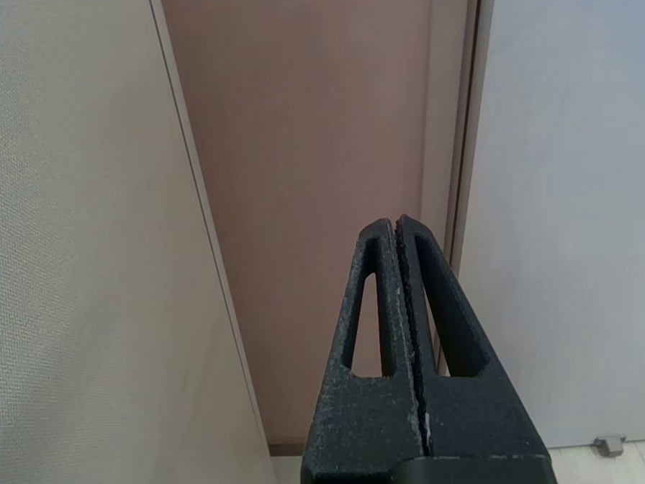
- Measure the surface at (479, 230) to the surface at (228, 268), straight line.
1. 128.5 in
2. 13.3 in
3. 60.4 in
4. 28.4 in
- 2
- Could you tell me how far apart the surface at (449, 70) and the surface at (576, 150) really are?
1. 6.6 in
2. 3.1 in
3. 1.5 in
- 1
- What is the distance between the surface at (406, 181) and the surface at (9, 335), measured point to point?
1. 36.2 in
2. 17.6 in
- 2
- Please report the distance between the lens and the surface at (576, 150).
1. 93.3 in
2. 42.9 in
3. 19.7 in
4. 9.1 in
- 3
